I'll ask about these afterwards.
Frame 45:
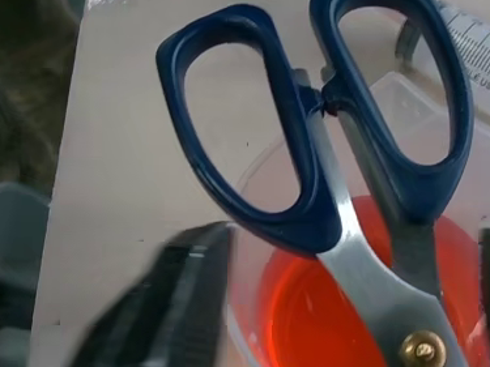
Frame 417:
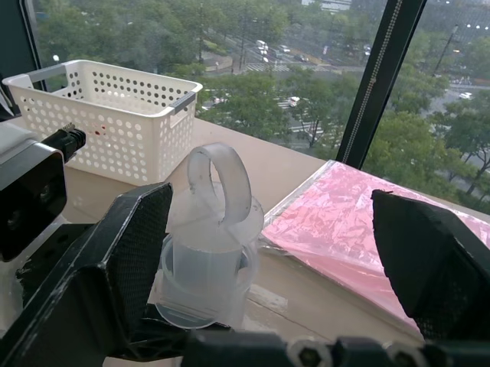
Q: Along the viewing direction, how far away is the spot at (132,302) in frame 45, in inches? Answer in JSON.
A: {"estimate_in": 2.9}
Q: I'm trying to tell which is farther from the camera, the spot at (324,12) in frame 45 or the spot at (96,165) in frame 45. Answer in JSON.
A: {"estimate": "spot at (96,165) in frame 45"}
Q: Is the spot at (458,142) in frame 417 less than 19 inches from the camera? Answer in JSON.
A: {"estimate": false}
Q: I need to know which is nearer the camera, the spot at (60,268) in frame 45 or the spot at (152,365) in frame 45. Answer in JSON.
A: {"estimate": "spot at (152,365) in frame 45"}
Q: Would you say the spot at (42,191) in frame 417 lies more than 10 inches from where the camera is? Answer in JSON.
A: {"estimate": false}
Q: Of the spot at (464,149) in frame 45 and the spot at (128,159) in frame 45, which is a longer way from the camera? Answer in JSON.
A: {"estimate": "spot at (128,159) in frame 45"}
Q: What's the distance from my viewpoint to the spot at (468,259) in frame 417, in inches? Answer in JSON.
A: {"estimate_in": 2.4}
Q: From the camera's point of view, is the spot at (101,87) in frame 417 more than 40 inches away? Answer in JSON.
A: {"estimate": false}
